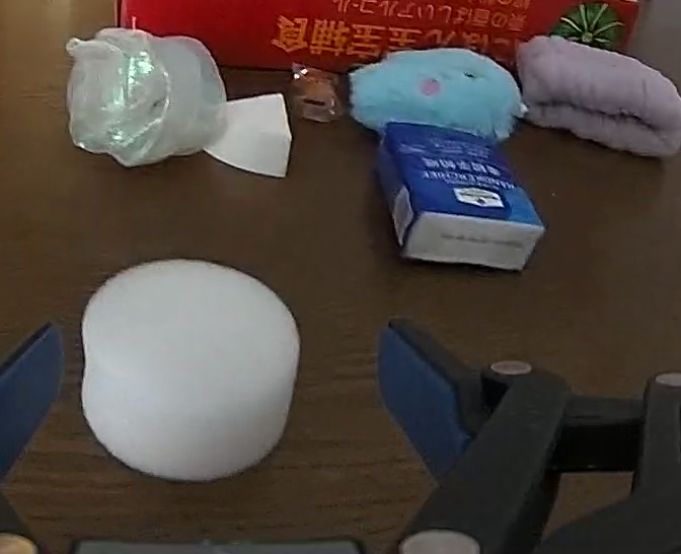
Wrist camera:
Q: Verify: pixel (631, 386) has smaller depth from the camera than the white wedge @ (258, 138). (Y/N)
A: Y
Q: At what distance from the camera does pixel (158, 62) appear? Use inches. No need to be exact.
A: 11 inches
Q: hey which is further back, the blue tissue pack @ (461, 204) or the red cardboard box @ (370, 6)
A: the red cardboard box
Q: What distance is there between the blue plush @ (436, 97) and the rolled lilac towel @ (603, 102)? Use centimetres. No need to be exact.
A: 11 centimetres
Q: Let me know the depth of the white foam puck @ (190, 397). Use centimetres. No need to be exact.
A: 18 centimetres
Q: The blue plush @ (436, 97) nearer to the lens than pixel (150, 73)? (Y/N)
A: N
